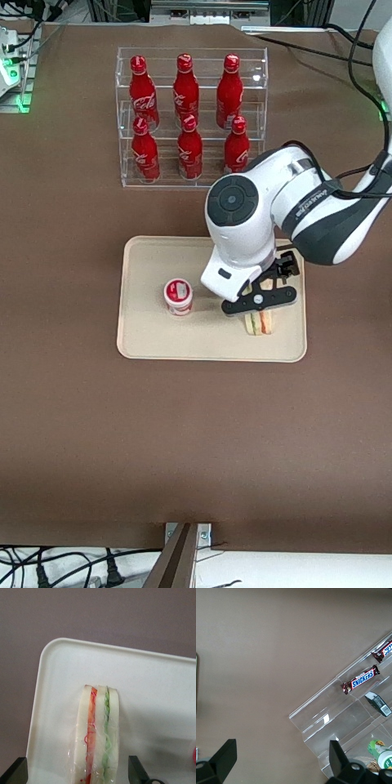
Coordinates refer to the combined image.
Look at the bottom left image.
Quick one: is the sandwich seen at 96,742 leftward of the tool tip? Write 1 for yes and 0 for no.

0

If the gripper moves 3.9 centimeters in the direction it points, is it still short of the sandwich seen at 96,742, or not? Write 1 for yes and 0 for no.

0

